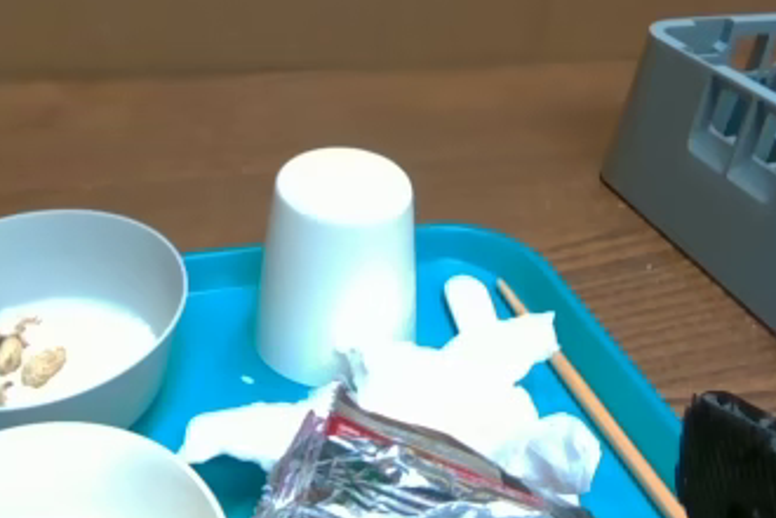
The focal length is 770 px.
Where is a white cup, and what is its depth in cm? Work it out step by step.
Location: (342, 257)
Opposite edges: (336, 149), (336, 361)
Span in the image = 361 - 149 = 212 px
Physical span ≈ 8.9 cm
Depth = focal length * physical span / span in the image = 770 * 8.9 / 212 = 32.3 cm
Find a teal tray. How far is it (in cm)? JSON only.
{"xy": [219, 375], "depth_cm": 33.0}
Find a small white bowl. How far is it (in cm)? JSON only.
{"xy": [74, 486], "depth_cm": 24.8}
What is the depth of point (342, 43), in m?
0.635
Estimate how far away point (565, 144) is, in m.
0.543
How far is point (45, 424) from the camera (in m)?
0.248
